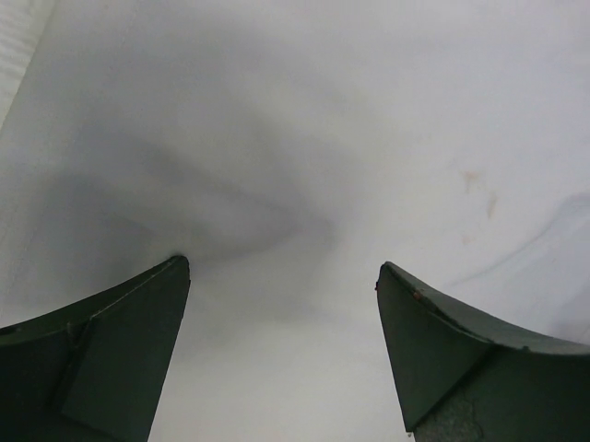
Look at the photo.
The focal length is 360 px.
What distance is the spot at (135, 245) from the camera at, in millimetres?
I'd estimate 140 millimetres.
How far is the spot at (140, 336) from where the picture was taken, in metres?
Estimated at 0.104 metres.
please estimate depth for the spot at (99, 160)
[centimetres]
I'd estimate 12.4 centimetres.
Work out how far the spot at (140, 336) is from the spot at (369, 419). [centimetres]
Best guess: 21.2 centimetres.
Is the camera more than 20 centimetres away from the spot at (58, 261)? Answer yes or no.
no
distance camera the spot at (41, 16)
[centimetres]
Maybe 10.4 centimetres.
